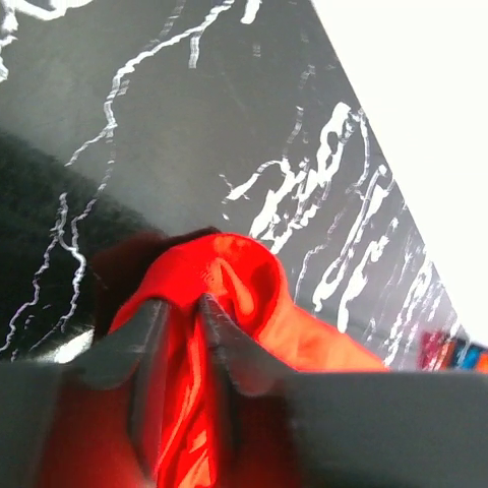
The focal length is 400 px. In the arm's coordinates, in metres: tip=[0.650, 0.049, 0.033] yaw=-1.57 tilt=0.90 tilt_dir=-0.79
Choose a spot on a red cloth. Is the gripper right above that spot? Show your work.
Red cloth: at (230, 266)
Going straight down, the gripper lands at: (182, 299)
Gap right in the image ~ 0.025 m
Gap up in the image ~ 0.008 m
Image right, in the arm's axes = (cos(yaw), sin(yaw)) = (cos(-1.57), sin(-1.57)) = (0.001, -1.000)
Image up, in the arm's axes = (-sin(yaw), cos(yaw)) = (1.000, 0.001)
Move = gap right * image right + gap up * image up = 0.025 * (0.001, -1.000) + 0.008 * (1.000, 0.001) = (0.008, -0.025) m
New position = tip + move = (0.650, 0.049) + (0.008, -0.025) = (0.658, 0.024) m
Length of the move = sqrt(0.008**2 + (-0.025)**2) = 0.026 m
Lined up (within 0.02 m)? 0.026 >= 0.02, so no
